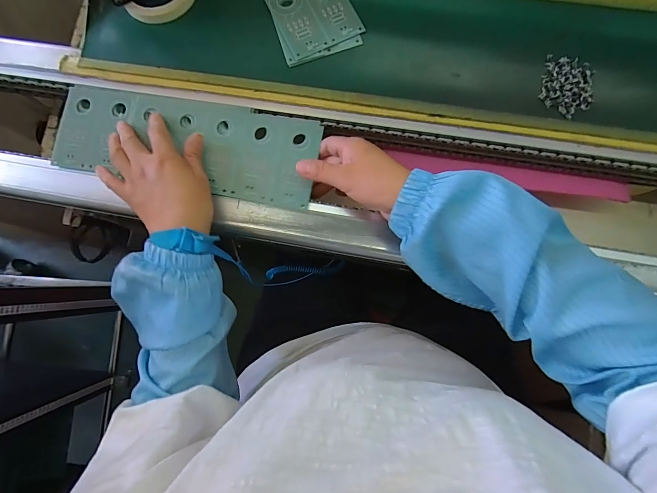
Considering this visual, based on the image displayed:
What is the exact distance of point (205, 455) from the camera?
9.38 inches

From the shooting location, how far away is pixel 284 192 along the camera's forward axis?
38.8 cm

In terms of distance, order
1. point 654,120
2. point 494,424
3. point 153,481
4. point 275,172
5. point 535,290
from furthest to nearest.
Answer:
point 654,120 → point 275,172 → point 535,290 → point 494,424 → point 153,481

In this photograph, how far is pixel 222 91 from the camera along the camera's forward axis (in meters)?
0.408

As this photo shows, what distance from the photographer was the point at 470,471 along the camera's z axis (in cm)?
23.8

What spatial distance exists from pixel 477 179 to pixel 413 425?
0.200 m

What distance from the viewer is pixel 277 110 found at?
0.410 meters

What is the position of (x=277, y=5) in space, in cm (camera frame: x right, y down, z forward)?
(-6.4, -29.8, 41.9)

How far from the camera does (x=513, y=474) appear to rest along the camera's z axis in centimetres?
23.1

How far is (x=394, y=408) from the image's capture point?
279mm

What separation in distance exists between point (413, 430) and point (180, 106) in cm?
40.9

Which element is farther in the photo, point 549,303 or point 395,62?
point 395,62

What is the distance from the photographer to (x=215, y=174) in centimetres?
38.9

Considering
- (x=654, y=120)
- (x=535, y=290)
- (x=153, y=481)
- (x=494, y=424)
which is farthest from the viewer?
(x=654, y=120)

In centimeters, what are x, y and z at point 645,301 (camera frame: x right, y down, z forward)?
(24.0, 4.1, 28.6)

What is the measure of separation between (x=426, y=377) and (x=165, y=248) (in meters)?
0.274

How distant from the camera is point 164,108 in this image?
40.2cm

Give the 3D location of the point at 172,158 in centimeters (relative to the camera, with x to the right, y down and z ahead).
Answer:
(-15.7, -8.9, 33.7)

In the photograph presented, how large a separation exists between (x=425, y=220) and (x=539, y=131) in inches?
8.62

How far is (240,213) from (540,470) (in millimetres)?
329

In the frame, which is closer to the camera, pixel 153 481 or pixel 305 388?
pixel 153 481

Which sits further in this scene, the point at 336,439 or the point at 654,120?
the point at 654,120

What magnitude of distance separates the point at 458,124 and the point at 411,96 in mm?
63
